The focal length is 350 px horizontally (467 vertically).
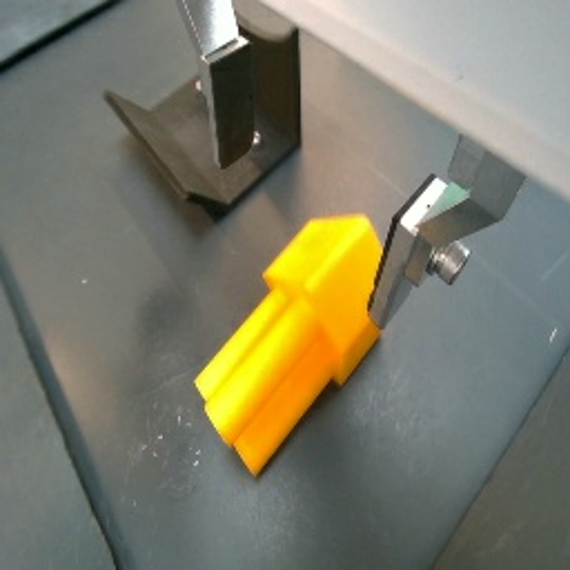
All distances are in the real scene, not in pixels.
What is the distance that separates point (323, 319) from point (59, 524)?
0.483 ft

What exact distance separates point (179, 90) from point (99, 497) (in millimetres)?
257

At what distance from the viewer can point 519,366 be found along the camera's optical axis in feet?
0.659

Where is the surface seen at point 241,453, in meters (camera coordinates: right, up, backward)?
(-0.019, -0.063, -0.176)

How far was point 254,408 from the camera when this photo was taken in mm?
159

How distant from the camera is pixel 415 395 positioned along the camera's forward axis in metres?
0.199

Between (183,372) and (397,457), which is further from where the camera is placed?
(183,372)

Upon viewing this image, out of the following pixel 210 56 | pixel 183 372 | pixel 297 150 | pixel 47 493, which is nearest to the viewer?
pixel 210 56

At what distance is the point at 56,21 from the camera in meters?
0.376

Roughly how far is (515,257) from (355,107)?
0.154m

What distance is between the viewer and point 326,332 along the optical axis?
0.538 feet

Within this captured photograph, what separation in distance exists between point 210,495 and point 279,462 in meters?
0.039

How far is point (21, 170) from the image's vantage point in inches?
11.88

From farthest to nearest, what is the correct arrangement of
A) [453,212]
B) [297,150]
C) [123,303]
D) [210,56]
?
[297,150] → [123,303] → [210,56] → [453,212]

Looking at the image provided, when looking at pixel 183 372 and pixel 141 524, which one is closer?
pixel 141 524

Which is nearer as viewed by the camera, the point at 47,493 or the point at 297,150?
the point at 47,493

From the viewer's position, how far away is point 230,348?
18.9 centimetres

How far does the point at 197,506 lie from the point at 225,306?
92 millimetres

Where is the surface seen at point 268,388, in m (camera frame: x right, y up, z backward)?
(-0.005, -0.035, -0.161)

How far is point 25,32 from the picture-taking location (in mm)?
366

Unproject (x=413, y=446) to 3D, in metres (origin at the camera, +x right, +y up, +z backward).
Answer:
(0.073, -0.065, -0.188)

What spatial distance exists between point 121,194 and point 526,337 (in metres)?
0.296

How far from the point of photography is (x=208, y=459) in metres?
0.194
